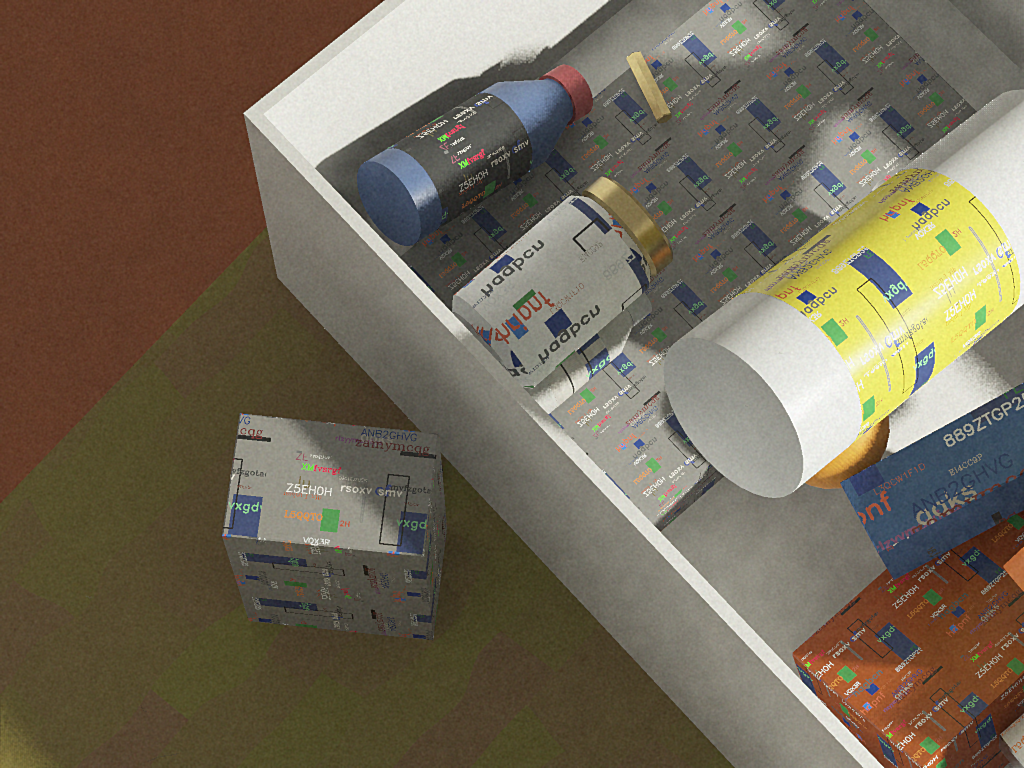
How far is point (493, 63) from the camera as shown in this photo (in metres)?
1.73

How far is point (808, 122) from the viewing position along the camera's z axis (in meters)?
1.73

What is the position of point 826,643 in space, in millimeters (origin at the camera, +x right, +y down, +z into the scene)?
(160, 132, 1624)

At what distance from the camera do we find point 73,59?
2.79 m

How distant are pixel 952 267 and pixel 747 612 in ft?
0.92

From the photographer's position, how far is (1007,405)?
5.296 feet

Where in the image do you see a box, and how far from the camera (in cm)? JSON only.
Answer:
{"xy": [337, 525], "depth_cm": 154.9}

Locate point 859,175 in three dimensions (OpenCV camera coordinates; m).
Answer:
(0.187, -0.112, 1.717)

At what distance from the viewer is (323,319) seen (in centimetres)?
174.0

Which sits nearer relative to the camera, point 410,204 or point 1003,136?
point 1003,136

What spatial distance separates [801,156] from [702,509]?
7.78 inches

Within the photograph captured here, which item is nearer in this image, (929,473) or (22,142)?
(929,473)

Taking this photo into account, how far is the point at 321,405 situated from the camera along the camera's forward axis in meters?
1.74

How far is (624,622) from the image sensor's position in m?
1.65

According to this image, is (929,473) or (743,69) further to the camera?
(743,69)

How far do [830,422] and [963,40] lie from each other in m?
0.42

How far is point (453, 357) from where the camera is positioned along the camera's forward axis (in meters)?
1.55

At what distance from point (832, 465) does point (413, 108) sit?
29.4 centimetres

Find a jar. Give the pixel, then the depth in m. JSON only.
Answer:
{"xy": [563, 280], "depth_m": 1.584}
